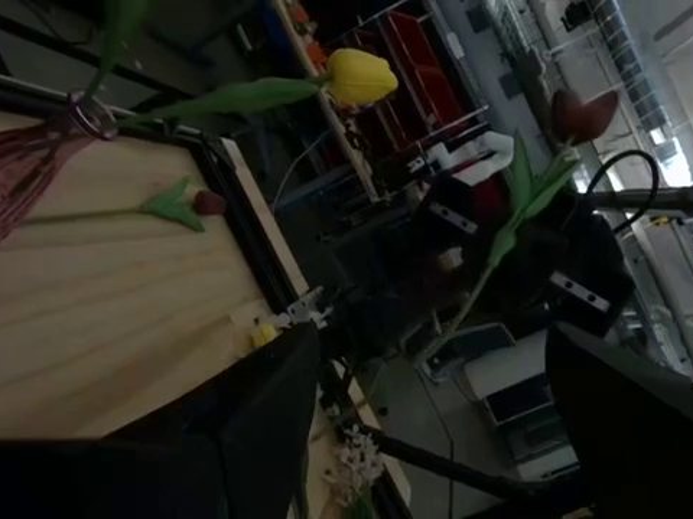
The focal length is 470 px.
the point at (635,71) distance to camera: 3.67 metres
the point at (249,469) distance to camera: 0.07 metres
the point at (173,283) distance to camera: 0.56 metres
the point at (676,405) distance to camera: 0.06 metres
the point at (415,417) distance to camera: 4.11 metres
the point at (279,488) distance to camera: 0.08 metres
